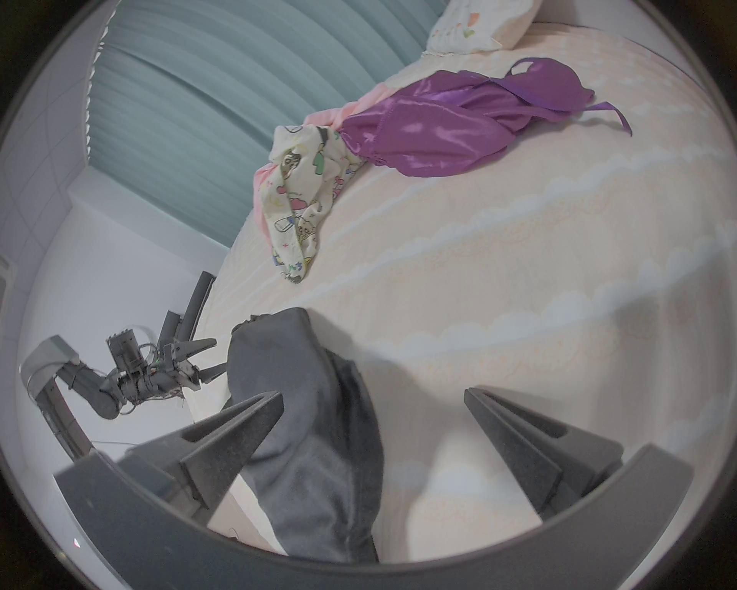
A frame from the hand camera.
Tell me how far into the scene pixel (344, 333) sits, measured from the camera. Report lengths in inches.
6.6 inches.
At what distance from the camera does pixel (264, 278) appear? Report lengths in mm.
384 millimeters.
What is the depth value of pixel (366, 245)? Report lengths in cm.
19.8 centimeters.
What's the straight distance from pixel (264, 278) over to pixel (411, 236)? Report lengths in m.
0.336 meters.
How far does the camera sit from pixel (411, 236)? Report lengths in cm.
16.2 centimeters.
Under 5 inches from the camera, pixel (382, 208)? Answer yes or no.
No.
